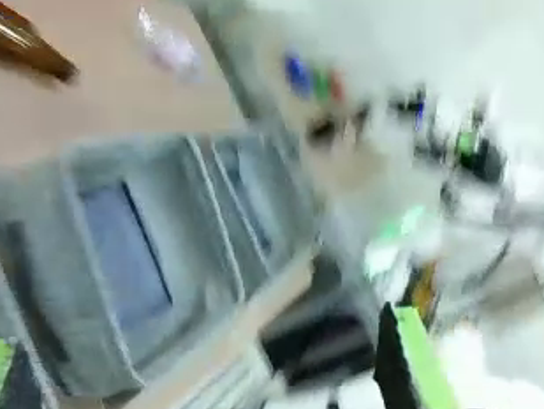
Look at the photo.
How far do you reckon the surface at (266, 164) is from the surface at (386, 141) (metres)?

About 2.46m

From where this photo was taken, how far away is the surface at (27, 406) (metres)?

About 0.12m

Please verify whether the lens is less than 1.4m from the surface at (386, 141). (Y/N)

N

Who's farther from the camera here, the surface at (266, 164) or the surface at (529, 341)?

The surface at (529, 341)

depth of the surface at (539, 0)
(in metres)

About 3.19m

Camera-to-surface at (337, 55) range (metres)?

About 3.64m

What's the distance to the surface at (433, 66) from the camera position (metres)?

About 3.45m

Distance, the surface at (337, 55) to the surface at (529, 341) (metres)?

About 1.94m

